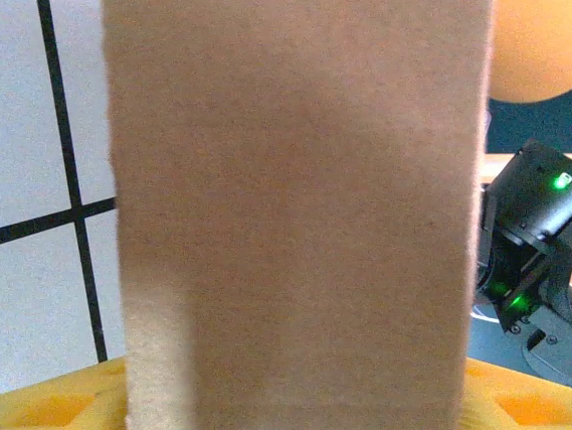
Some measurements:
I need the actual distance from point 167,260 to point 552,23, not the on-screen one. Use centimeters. That's roughly 63.3 centimeters.
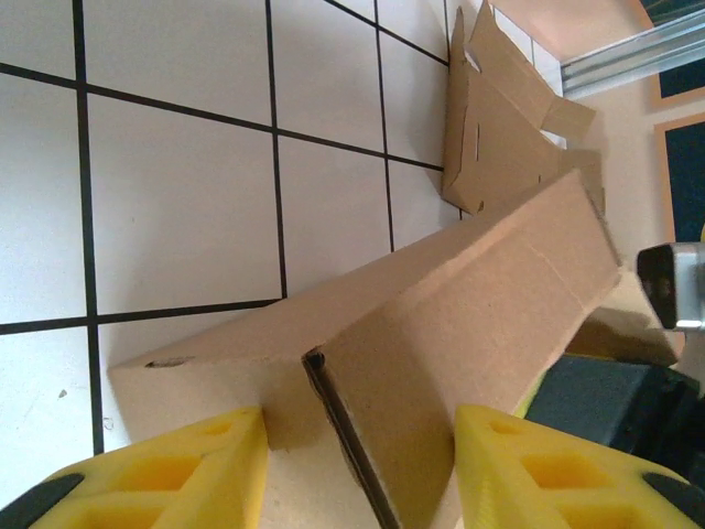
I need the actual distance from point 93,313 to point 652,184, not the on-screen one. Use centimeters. That's roughly 65.4 centimeters.
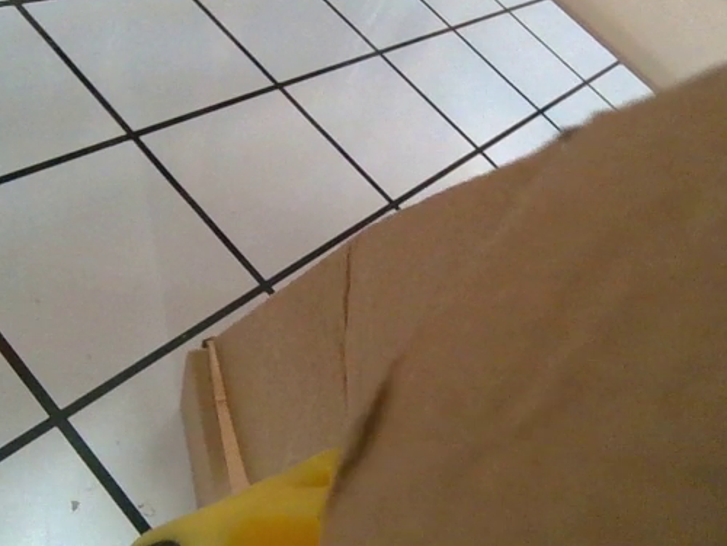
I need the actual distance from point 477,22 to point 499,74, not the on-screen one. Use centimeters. That's roughly 6.7 centimeters.
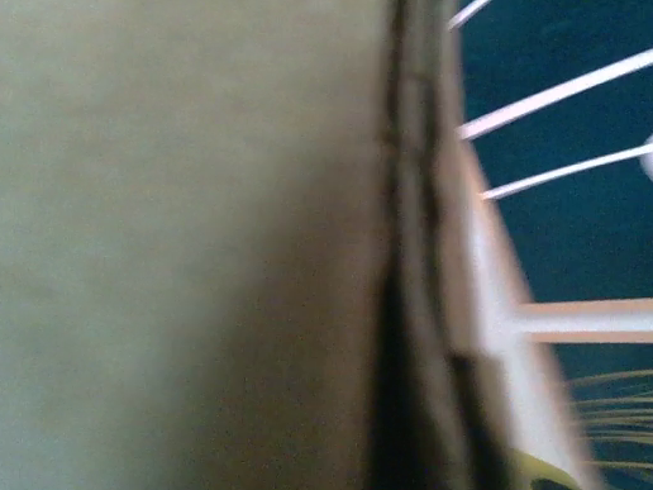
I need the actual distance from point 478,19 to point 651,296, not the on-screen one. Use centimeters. That's roughly 24.2 centimeters.
